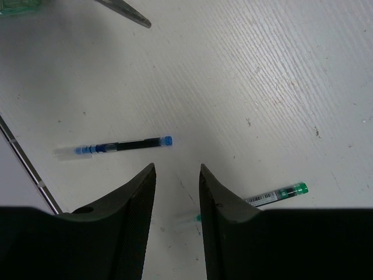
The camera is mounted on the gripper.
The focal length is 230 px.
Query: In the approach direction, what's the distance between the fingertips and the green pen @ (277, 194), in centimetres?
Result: 2.0 centimetres
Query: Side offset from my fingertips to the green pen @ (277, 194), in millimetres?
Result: 93 millimetres to the right
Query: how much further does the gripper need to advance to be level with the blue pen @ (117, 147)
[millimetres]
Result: 70 millimetres
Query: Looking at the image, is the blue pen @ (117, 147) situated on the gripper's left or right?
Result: left
